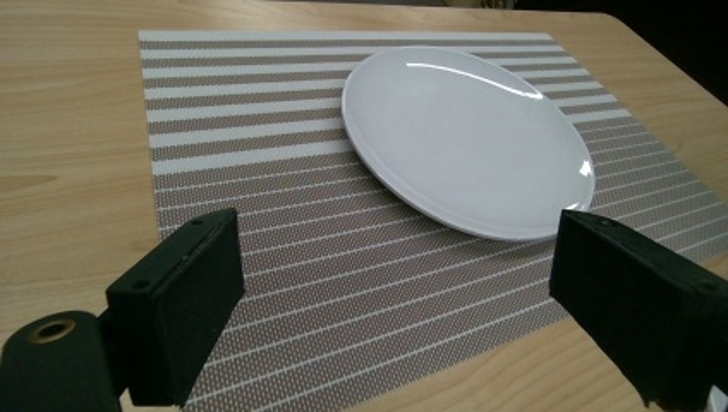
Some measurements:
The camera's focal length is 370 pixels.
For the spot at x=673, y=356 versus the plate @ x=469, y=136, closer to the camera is the spot at x=673, y=356.
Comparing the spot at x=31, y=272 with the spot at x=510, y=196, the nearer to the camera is the spot at x=31, y=272.
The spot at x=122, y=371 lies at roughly 2.5 inches from the camera.
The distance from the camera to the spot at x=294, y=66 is 12.2 inches.
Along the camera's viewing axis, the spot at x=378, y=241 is 8.9 inches out.
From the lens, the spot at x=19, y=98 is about 8.8 inches away.
